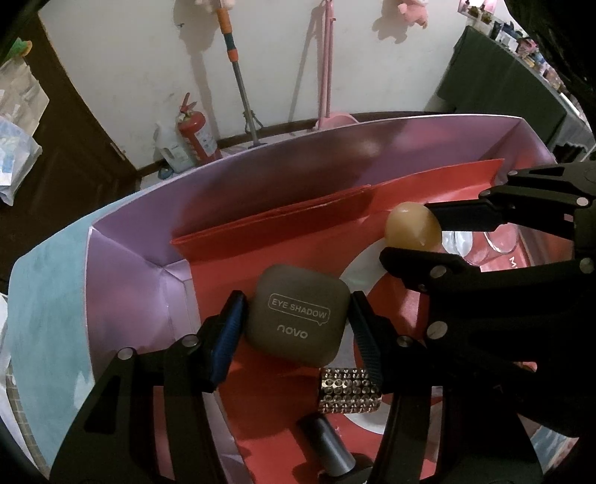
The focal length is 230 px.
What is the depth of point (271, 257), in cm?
13.5
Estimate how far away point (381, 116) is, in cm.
113.6
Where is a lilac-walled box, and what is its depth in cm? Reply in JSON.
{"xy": [123, 261], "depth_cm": 10.1}
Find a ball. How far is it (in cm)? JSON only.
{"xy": [414, 227], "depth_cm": 11.5}
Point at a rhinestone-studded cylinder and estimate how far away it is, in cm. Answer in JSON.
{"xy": [350, 391], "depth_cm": 8.7}
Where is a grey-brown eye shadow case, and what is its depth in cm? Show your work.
Position in the image: (298, 317)
Edges: (249, 302), (345, 327)
Size in the image = √((345 − 249)² + (327 − 302)²) = 99 px
Real size ≈ 4.6 cm
Depth = focal length × real size / size in the image = 230 × 4.6 / 99 = 10.7 cm
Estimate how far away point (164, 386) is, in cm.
4.8
